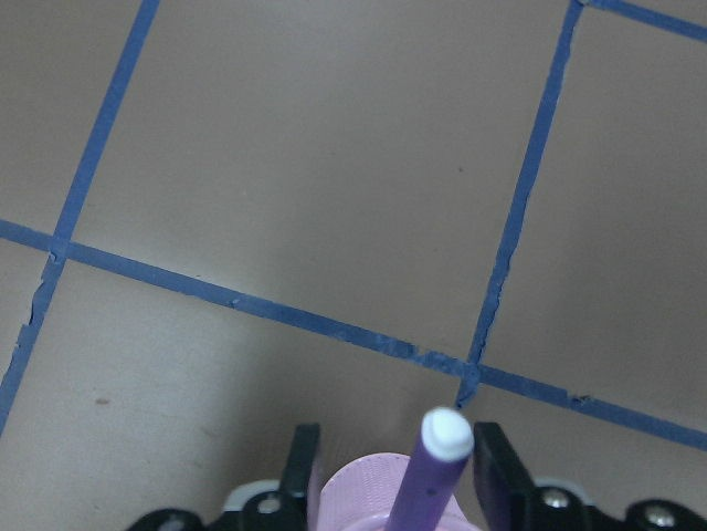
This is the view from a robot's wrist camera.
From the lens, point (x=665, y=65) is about 311 mm away.
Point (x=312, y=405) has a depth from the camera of 284 mm.
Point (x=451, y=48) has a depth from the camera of 308 mm.
